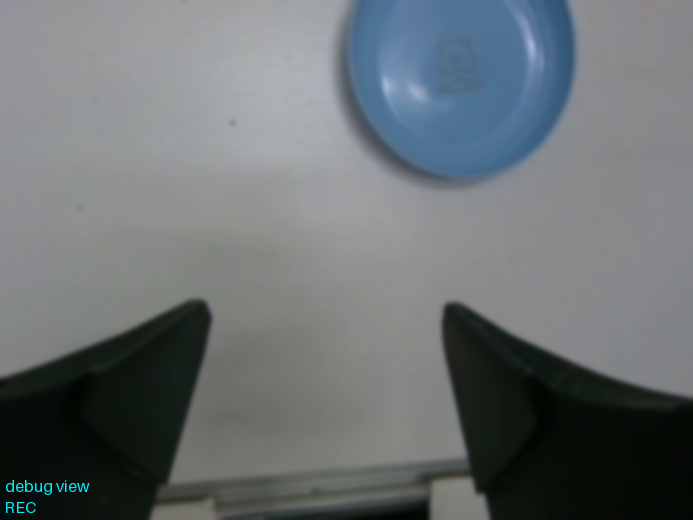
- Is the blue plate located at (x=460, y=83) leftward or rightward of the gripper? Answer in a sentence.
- It's right for the blue plate located at (x=460, y=83).
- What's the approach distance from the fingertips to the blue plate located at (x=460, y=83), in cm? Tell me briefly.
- Approximately 27.2 cm.
